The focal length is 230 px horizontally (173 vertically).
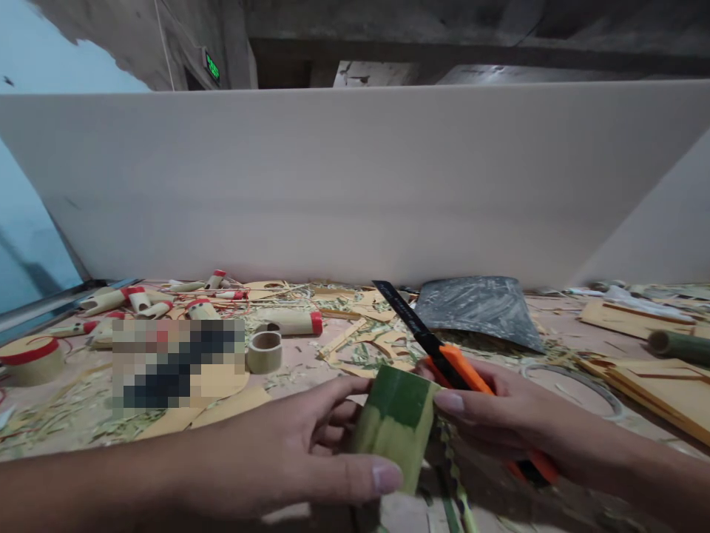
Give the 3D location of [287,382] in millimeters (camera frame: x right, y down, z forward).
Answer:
(-84, 191, 272)

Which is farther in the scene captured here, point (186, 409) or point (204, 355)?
point (204, 355)

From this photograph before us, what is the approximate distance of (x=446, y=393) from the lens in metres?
0.18

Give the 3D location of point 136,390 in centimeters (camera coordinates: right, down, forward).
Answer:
(-25.2, 19.2, 22.6)

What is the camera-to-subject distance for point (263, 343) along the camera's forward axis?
0.31m

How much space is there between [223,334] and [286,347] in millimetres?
106

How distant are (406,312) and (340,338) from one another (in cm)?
17.9

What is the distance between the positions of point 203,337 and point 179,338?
0.116 ft

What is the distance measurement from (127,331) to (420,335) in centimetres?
41.8

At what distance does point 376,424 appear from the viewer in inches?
6.40

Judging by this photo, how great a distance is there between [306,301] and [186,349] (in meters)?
0.24

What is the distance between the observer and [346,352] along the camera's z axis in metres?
0.34

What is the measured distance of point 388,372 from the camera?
0.634 ft

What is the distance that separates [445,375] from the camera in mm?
209

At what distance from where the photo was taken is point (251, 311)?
0.43m

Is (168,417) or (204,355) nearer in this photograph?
(168,417)

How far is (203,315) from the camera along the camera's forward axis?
0.36 metres

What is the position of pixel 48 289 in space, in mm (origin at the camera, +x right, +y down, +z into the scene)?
(-846, 87, 496)

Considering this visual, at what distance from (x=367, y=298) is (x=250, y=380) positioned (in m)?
0.30

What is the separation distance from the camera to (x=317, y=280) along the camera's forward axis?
0.58 metres
